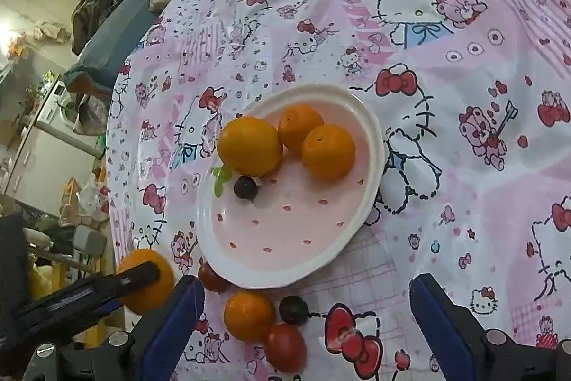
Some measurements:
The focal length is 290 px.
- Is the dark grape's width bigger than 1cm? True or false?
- True.
